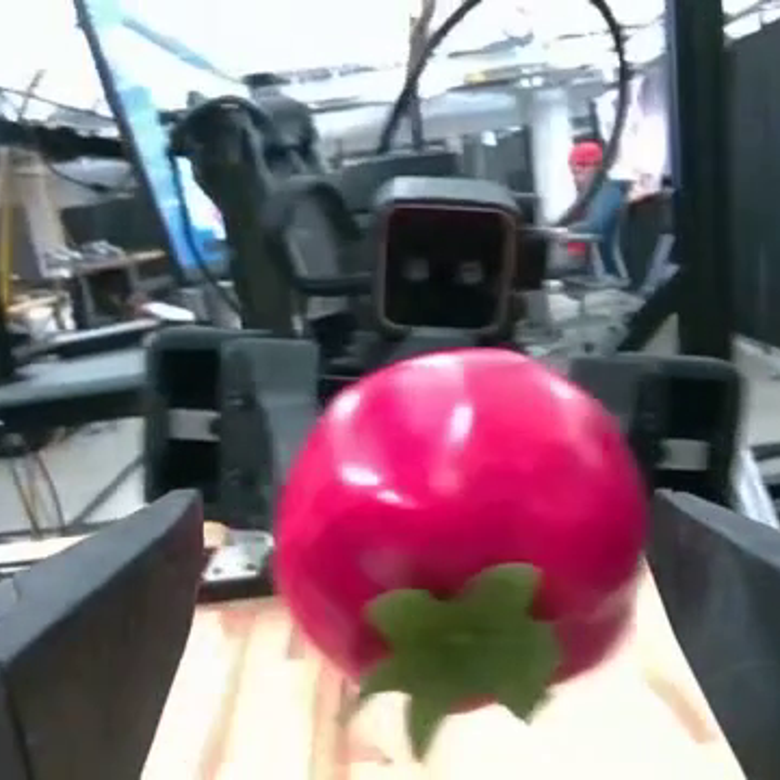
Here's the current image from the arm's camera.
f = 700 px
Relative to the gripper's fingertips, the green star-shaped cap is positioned one centimetre to the right, two centimetres down and one centimetre back.
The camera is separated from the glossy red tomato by eleven centimetres.
